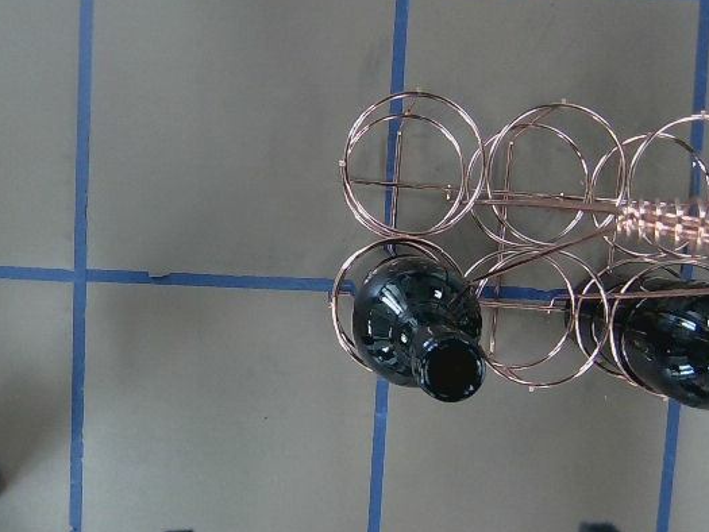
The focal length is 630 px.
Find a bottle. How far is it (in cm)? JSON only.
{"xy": [431, 335], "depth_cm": 26.5}
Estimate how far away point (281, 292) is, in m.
0.499
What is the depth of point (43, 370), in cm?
50.5
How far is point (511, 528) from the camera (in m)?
0.515
